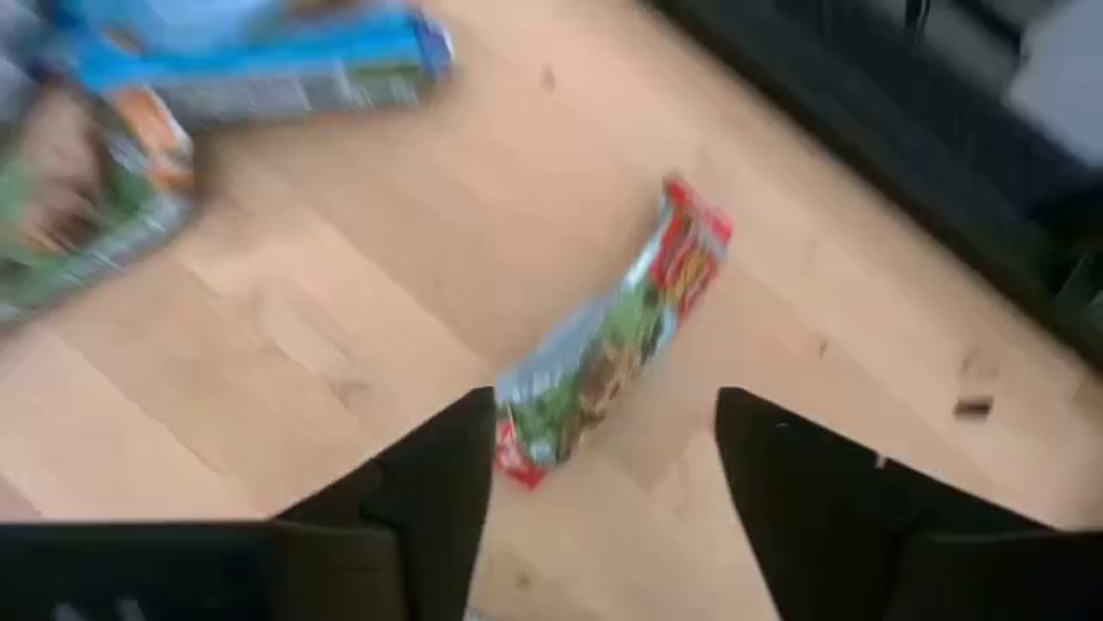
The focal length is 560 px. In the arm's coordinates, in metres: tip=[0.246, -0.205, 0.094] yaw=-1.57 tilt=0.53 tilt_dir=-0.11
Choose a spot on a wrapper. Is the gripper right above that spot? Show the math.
Wrapper: at (557, 390)
Where the gripper would land: (569, 409)
Error right in the picture ≈ -0.004 m
Error up in the picture ≈ 0.006 m
Picture right, in the arm's axes = (cos(yaw), sin(yaw)) = (cos(-1.57), sin(-1.57)) = (0.001, -1.000)
Picture up, in the arm's axes = (-sin(yaw), cos(yaw)) = (1.000, 0.001)
Move = error right · picture right + error up · picture up = -0.004 · (0.001, -1.000) + 0.006 · (1.000, 0.001) = (0.006, 0.004) m
Goal = tip + move = (0.246, -0.205) + (0.006, 0.004) = (0.252, -0.201) m
Length of the move = √(0.006² + 0.004²) = 0.007 m
Lined up (within 0.02 m)? 0.007 < 0.02, so yes
